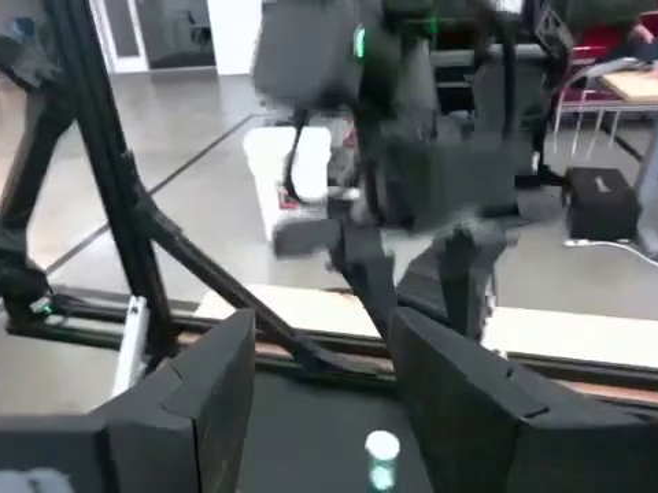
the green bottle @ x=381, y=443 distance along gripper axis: 22.1 cm
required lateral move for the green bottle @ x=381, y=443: right
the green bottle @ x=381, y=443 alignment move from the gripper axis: right: 8.3 cm, down: 25.3 cm
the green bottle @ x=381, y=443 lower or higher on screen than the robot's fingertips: lower
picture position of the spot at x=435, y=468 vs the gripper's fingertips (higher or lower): lower
